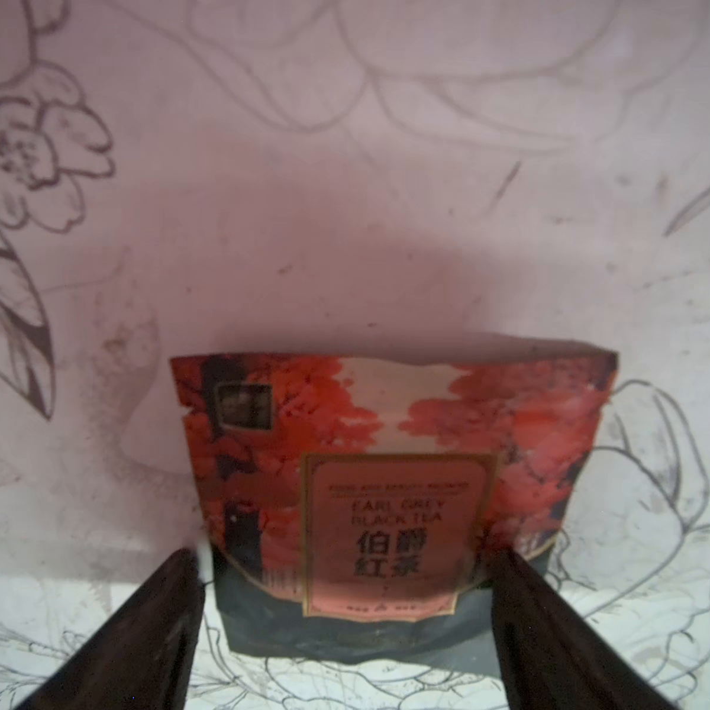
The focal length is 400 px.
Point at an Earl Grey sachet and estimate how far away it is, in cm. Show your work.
Pixel: (391, 493)
Endpoints: (203, 515), (563, 511)
Apparent size = √((563 - 203)² + (515 - 511)²) = 360 px
Real size ≈ 7.7 cm
Depth = focal length · real size / apparent size = 400 · 7.7 / 360 = 8.6 cm
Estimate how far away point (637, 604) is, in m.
0.103
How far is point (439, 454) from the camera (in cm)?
7.6
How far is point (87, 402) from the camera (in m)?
0.078
